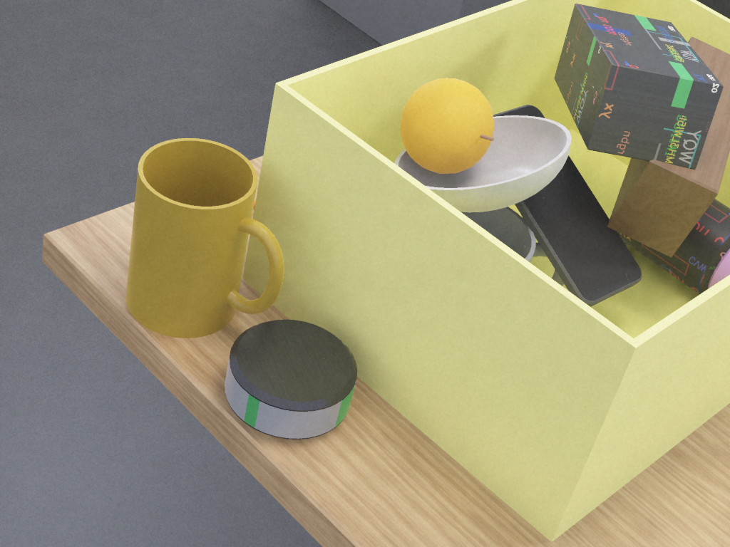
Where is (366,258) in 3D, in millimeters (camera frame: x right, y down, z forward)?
(1, -10, 867)

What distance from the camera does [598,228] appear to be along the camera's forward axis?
967 mm

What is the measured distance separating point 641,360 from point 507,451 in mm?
124

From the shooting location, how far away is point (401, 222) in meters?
0.83

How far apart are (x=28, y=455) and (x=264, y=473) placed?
37.96 inches

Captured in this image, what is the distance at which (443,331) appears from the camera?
0.84 m

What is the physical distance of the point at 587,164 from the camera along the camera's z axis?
117.7 cm

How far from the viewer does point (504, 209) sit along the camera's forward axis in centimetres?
95.4

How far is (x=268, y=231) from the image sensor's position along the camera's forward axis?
867 millimetres

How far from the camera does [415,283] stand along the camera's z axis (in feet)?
2.76

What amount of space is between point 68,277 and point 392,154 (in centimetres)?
26.0

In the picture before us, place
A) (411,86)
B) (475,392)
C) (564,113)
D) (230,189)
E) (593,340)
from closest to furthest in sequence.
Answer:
1. (593,340)
2. (475,392)
3. (230,189)
4. (411,86)
5. (564,113)

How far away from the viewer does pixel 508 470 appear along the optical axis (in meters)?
0.84

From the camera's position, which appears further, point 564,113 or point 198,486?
point 198,486

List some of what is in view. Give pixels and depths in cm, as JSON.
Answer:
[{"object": "bowl", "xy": [501, 163], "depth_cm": 92.9}, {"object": "can", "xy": [290, 379], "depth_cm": 85.4}]

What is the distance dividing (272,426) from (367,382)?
91 millimetres

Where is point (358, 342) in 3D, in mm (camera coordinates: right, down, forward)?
(-4, 47, 904)

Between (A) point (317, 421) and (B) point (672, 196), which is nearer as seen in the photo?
(A) point (317, 421)
